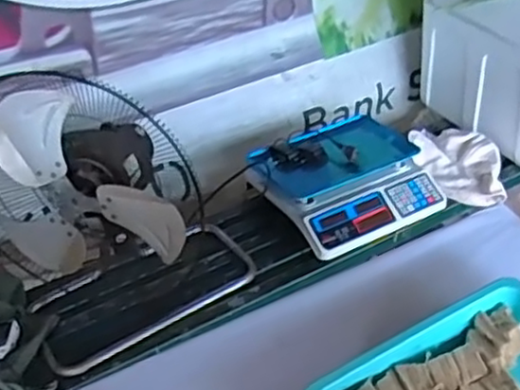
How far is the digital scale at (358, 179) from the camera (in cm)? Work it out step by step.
Opposite edges: (279, 210), (417, 147)
Real span ~ 32.9 cm
Apparent span = sqrt((417 - 279)**2 + (210 - 147)**2) = 152 px
Focal length ~ 670 px
Distance = focal length * real span / apparent span = 670 * 32.9 / 152 = 145.0 cm
